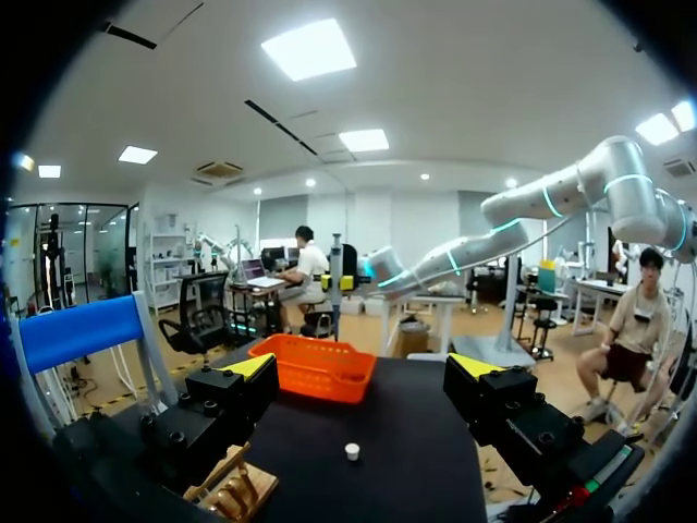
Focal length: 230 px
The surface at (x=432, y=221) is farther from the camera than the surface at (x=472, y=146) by 7.5 ft.
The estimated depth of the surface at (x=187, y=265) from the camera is 12.9 ft.
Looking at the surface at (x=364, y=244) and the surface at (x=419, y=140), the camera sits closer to the surface at (x=419, y=140).
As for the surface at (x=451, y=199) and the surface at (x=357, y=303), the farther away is the surface at (x=451, y=199).
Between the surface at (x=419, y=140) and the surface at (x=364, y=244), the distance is 9.2 ft.
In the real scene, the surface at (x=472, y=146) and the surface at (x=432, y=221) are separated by 7.8 ft, point to point.
